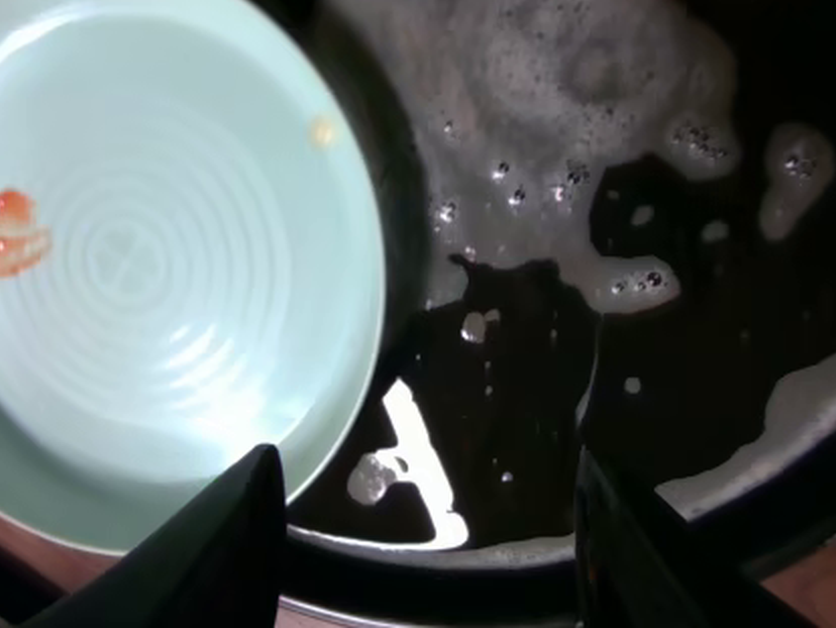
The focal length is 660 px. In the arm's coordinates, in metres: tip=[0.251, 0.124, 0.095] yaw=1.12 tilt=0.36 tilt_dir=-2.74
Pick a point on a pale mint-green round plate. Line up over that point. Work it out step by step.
Pale mint-green round plate: pixel (93, 91)
Where the gripper would land: (518, 316)
Error right in the image ≈ -0.135 m
Error up in the image ≈ 0.065 m
Image right, in the arm's axes = (cos(yaw), sin(yaw)) = (cos(1.12), sin(1.12)) = (0.436, 0.900)
Image up, in the arm's axes = (-sin(yaw), cos(yaw)) = (-0.900, 0.436)
Move = error right * image right + error up * image up = -0.135 * (0.436, 0.900) + 0.065 * (-0.900, 0.436) = (-0.117, -0.093) m
Goal = tip + move = (0.251, 0.124) + (-0.117, -0.093) = (0.134, 0.031) m
Distance to move = sqrt((-0.117)^2 + (-0.093)^2) = 0.149 m
Lined up already (within 0.02 m)? 0.149 >= 0.02, so no
